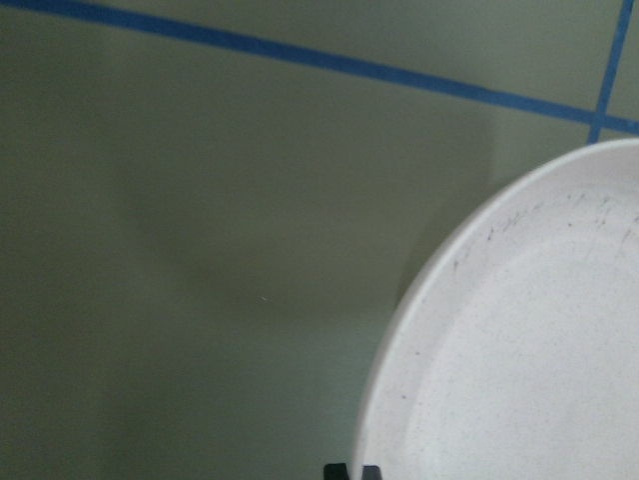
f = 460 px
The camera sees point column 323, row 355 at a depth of 34 cm.
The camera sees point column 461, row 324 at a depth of 18 cm.
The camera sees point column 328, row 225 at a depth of 32 cm.
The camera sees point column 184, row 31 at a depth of 27 cm.
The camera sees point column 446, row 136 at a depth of 32 cm.
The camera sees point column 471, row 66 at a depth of 31 cm.
